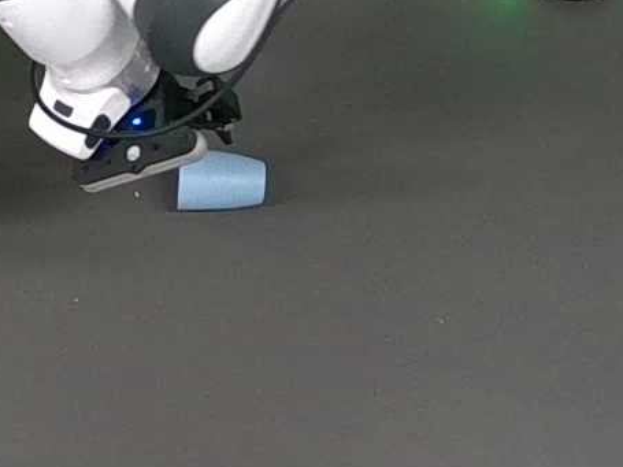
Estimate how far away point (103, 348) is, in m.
1.084
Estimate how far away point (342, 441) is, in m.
1.032
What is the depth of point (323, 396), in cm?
105.0
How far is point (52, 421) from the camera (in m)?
1.055
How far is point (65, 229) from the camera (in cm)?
114.1
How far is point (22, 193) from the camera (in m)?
1.162
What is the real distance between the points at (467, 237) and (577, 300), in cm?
14.8
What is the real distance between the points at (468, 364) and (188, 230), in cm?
37.7
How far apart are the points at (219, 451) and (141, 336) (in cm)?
16.8
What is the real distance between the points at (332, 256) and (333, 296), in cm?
5.2
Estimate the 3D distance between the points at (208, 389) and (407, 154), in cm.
40.1
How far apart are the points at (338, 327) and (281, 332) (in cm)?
6.9
